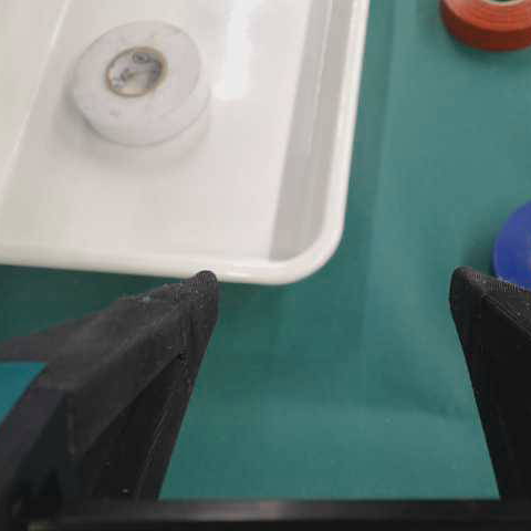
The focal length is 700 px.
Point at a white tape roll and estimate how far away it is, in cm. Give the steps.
Location: (139, 83)
Edges: (76, 105), (202, 63)
Size in the image = √((202 − 76)² + (105 − 63)²) = 133 px
Physical size ≈ 7.4 cm
Distance from the camera = focal length × physical size / size in the image = 700 × 7.4 / 133 = 38.9 cm
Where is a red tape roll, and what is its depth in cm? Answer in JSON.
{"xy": [489, 24], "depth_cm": 40.4}
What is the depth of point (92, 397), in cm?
9.6
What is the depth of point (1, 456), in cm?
8.2
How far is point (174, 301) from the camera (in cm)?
13.4
